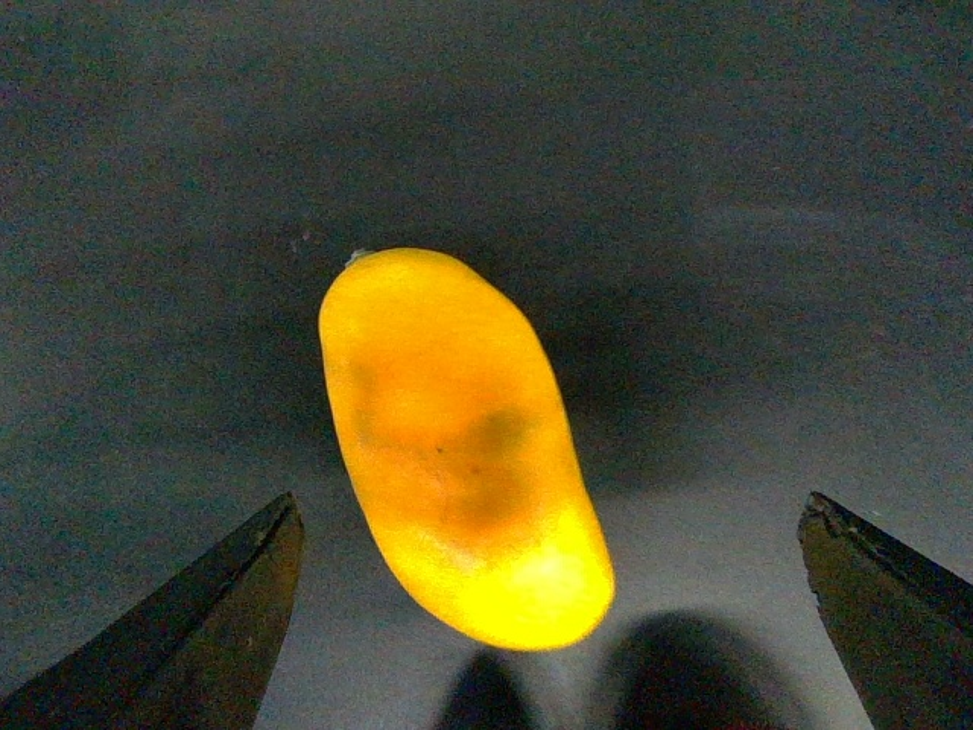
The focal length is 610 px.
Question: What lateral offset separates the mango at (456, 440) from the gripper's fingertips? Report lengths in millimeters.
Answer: Left 15 millimetres.

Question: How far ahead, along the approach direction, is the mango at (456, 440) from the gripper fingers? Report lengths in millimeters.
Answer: 45 millimetres.

